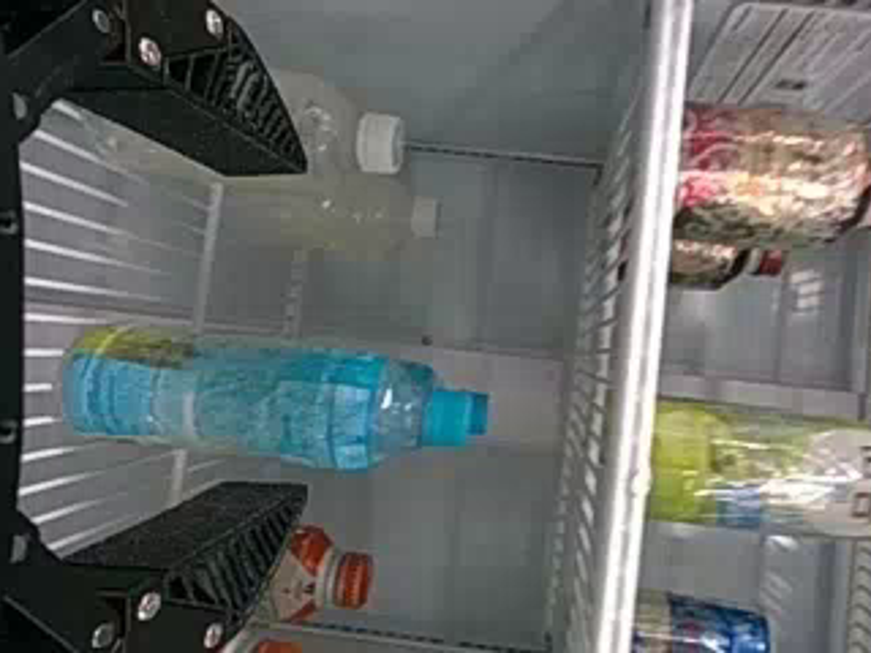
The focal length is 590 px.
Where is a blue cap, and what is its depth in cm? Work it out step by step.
Pixel: (458, 409)
Edge pixels: (454, 393), (454, 444)
Apparent span = 444 - 393 = 51 px
Real span ≈ 2.7 cm
Depth = focal length · real span / apparent span = 590 · 2.7 / 51 = 31.2 cm
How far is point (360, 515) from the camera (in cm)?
58.7
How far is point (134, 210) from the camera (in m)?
0.361
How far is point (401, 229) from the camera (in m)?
0.440
